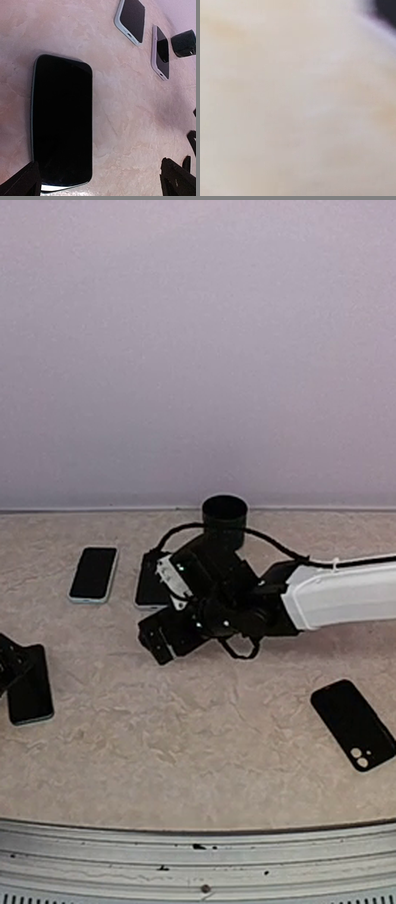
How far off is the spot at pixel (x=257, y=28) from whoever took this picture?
Depth: 194 mm.

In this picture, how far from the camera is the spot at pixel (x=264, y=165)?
It's about 175 mm away.

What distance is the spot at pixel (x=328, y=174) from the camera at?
It's 171 mm away.

